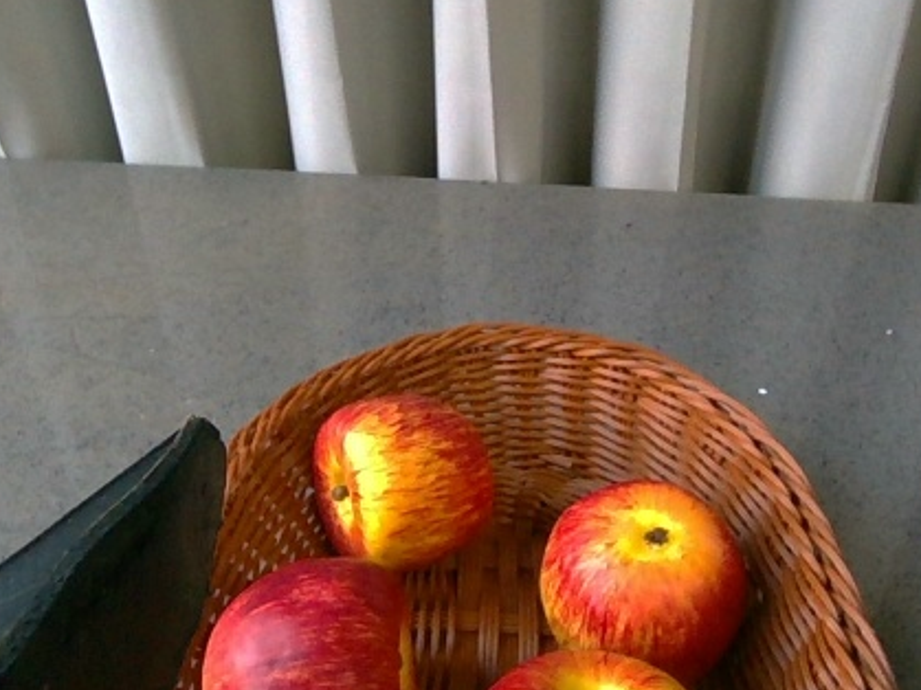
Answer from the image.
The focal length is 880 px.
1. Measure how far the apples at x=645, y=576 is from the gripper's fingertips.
19.6 cm
